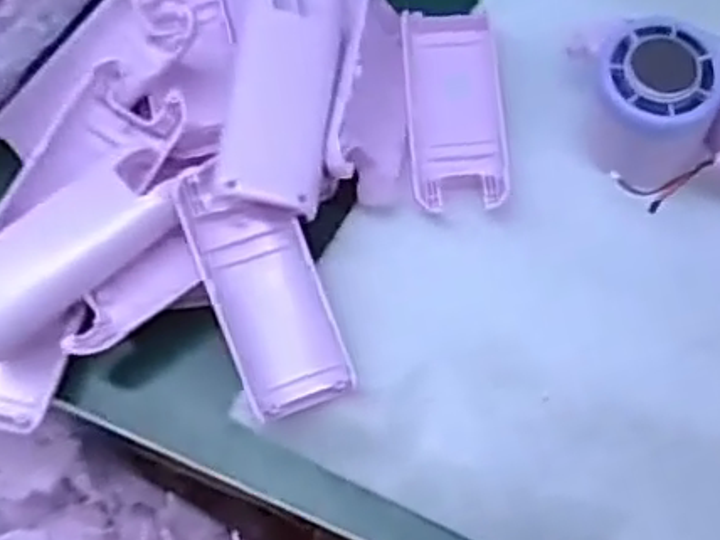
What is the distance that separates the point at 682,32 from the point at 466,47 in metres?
0.10

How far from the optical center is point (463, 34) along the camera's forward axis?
45.2cm

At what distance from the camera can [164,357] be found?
0.44m

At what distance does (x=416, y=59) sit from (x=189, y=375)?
17.9 cm

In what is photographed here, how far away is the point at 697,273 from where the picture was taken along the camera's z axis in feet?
1.30

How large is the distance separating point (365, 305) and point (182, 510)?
0.549ft

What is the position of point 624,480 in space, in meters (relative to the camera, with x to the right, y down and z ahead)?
(0.113, 0.089, 0.381)

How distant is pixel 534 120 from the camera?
43.1cm

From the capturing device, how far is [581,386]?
15.57 inches

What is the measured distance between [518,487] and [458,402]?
0.146 ft

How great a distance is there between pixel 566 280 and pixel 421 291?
2.52 inches

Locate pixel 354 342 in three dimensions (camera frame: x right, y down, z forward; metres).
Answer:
(0.000, 0.032, 0.417)

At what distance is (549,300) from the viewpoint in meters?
0.41

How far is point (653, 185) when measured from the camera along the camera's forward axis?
0.41m

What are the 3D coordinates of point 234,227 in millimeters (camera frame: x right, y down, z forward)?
(-48, -16, 406)

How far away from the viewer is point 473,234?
42.0 cm

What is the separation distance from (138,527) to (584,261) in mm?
260

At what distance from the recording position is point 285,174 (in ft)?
1.32
